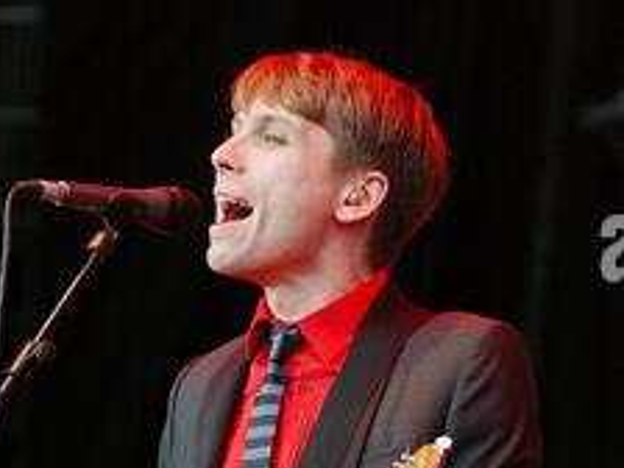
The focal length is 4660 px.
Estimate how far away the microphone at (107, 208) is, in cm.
590.9
